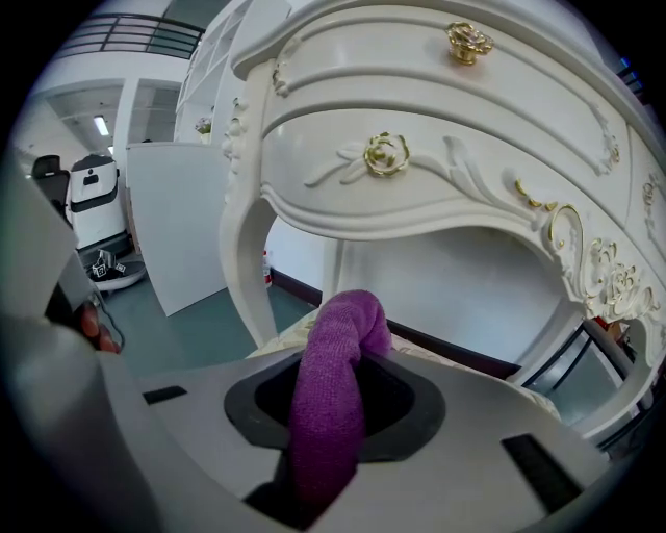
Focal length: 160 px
range to the surface at (x=391, y=181): 9.0cm
depth of the surface at (x=305, y=202): 11.9cm
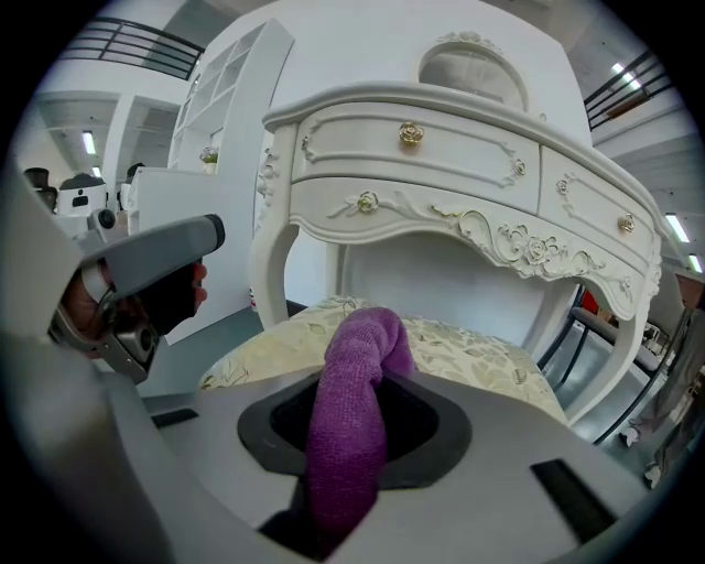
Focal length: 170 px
range to the seat at pixel (x=473, y=358): 14.9cm
depth of the surface at (x=304, y=358): 13.2cm
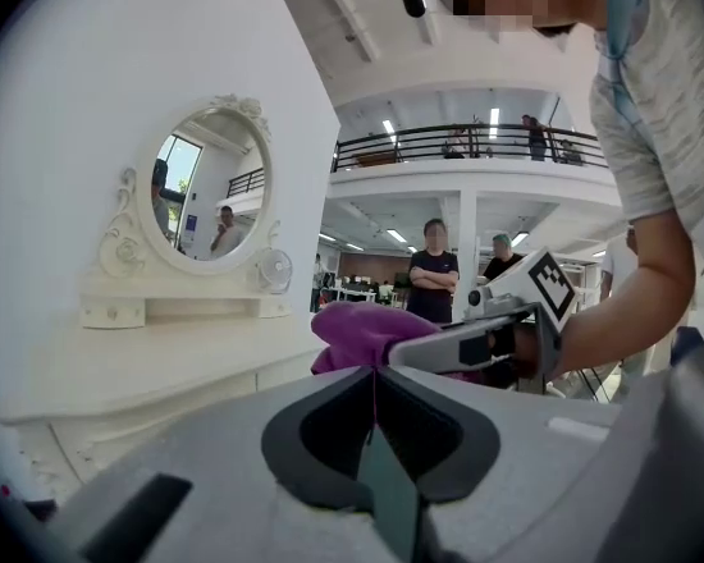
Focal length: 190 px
range to the purple cloth at pixel (x=364, y=334): 13.4cm
depth of the surface at (x=410, y=97): 266.2cm
